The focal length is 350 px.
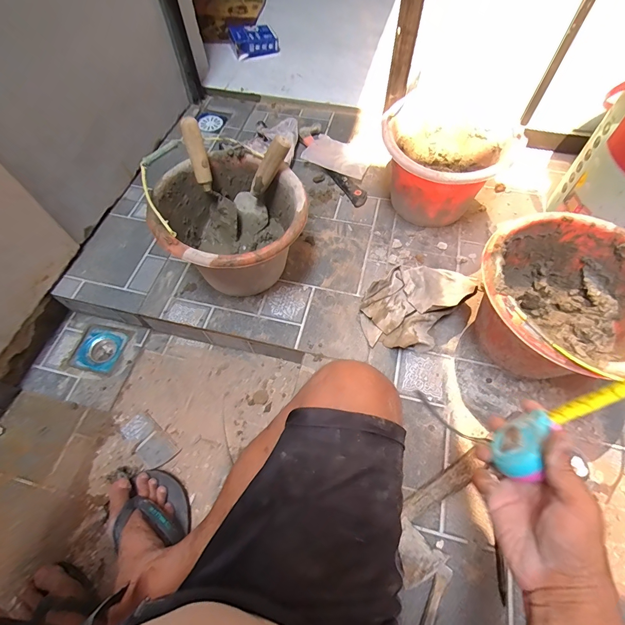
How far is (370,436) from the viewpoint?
1.434ft

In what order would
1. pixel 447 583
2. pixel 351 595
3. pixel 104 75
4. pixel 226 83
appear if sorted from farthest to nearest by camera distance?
pixel 226 83 > pixel 104 75 > pixel 447 583 > pixel 351 595

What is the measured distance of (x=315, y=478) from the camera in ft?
1.366

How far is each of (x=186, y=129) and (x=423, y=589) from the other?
2.827 feet

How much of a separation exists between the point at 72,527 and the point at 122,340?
0.372m

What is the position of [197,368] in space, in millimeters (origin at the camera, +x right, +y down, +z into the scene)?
(-256, 125, 767)

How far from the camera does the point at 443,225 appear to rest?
828 mm

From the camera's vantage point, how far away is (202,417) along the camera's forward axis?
0.715m

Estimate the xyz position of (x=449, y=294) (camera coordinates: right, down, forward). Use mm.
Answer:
(268, -35, 676)

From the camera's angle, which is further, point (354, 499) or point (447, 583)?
point (447, 583)

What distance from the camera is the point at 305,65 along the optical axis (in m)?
1.216

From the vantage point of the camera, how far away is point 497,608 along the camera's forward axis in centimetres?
48.1

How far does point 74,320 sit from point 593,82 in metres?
1.362

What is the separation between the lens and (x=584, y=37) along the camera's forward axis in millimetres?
779

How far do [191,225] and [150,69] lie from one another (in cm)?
57.7

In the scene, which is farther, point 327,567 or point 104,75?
point 104,75

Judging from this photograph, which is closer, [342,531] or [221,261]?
[342,531]

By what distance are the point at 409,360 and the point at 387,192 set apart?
46.6cm

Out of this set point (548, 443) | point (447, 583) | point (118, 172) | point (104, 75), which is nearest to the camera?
point (548, 443)

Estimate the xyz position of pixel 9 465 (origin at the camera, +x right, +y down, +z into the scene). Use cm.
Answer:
(-59.8, 30.1, 68.1)

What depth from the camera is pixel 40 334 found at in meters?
0.797

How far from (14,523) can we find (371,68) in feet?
5.046

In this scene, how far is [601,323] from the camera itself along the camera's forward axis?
0.597 metres
